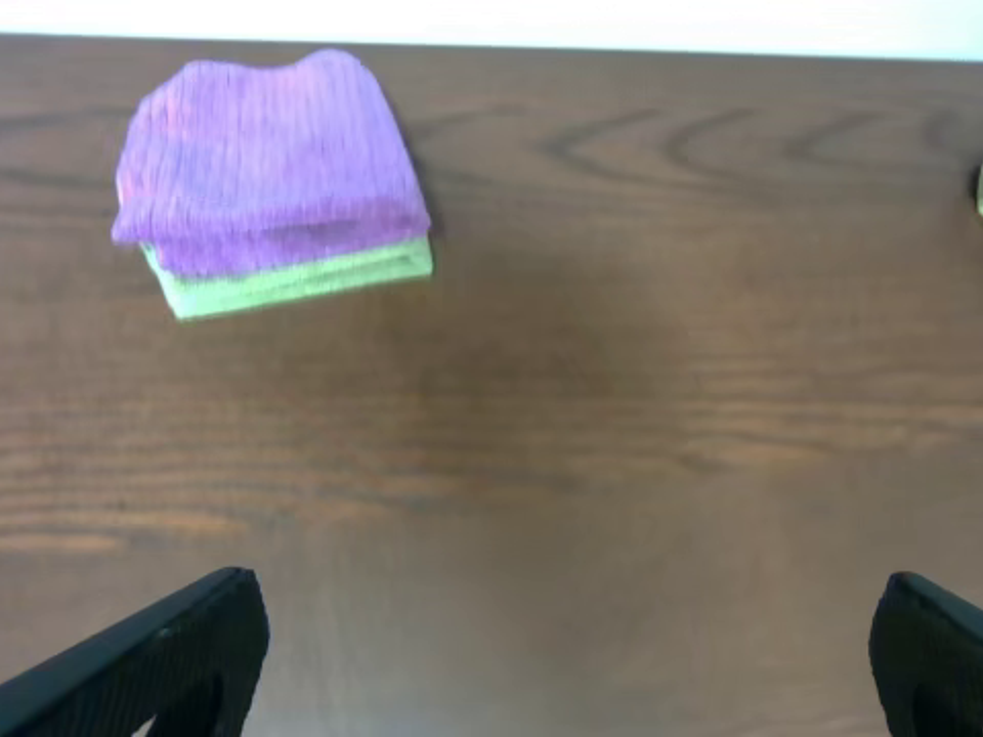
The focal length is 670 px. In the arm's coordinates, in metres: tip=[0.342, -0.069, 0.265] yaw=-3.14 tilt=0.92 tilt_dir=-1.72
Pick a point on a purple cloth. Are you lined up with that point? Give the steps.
Purple cloth: at (263, 172)
Going straight down, the gripper lands at: (456, 664)
Gap right in the image: about -0.129 m
Gap up in the image: about 0.246 m
Image right, in the arm's axes = (cos(yaw), sin(yaw)) = (cos(-3.14), sin(-3.14)) = (-1.000, -0.002)
Image up, in the arm's axes = (-sin(yaw), cos(yaw)) = (0.002, -1.000)
Move = gap right * image right + gap up * image up = -0.129 * (-1.000, -0.002) + 0.246 * (0.002, -1.000) = (0.129, -0.246) m
New position = tip + move = (0.342, -0.069) + (0.129, -0.246) = (0.471, -0.315) m
Distance to move = sqrt(0.129^2 + (-0.246)^2) = 0.278 m
Lined up (within 0.02 m)? 0.278 >= 0.02, so no
